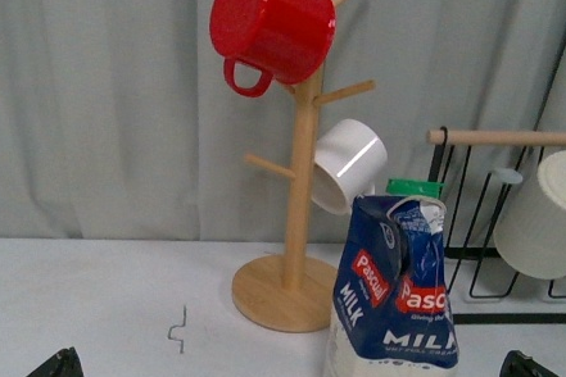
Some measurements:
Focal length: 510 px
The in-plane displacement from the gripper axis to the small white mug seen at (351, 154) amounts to 9.9 cm to the right and 9.3 cm down.
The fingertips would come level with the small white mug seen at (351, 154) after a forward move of 37.4 cm.
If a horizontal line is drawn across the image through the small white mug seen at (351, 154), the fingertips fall below it.
